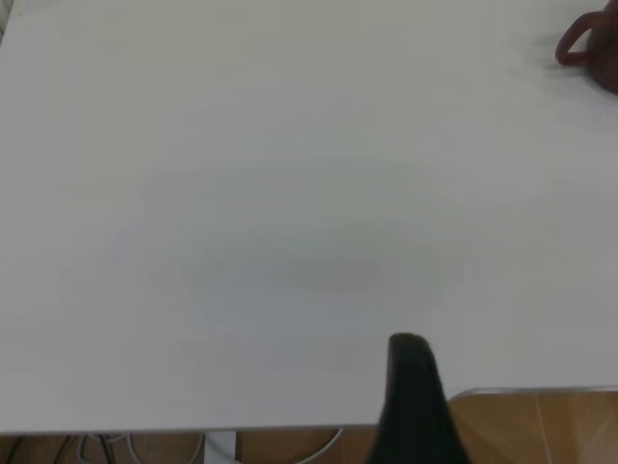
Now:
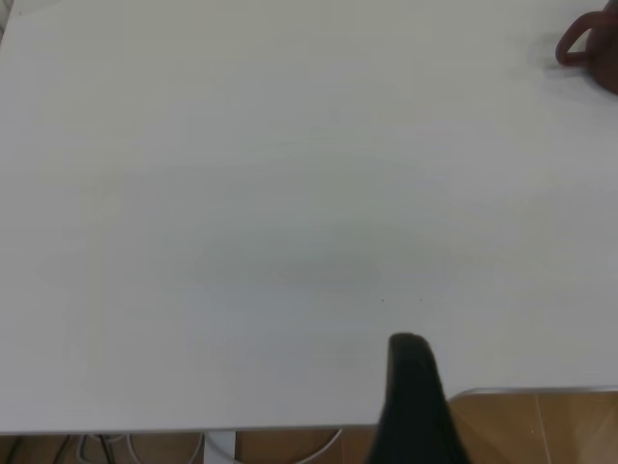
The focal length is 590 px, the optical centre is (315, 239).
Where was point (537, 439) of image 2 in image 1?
[537, 440]
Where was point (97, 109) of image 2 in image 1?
[96, 109]
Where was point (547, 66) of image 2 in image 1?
[547, 66]
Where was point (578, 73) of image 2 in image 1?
[578, 74]
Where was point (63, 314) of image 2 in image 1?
[62, 314]
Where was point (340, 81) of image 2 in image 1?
[339, 81]
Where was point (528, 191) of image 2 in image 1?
[528, 192]
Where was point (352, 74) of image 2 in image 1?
[352, 74]
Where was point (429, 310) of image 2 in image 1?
[428, 310]
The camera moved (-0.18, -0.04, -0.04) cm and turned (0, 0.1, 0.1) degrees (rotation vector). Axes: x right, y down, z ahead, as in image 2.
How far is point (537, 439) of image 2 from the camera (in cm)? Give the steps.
Same point in image 1: (537, 440)
Lens distortion: small
With the camera's turn undone = (537, 440) rotated by (0, -0.1, -0.1) degrees = (536, 439)
Parallax in x = 536 - 537 = -1 px, too small to triangulate
Estimated depth: about 101.6 cm
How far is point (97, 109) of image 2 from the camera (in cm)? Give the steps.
Same point in image 1: (96, 109)
Lens distortion: small
With the camera's turn undone = (96, 109) rotated by (0, -0.1, -0.1) degrees = (95, 109)
Parallax in x = 95 - 97 = -2 px, too small to triangulate
Estimated depth: about 58.0 cm
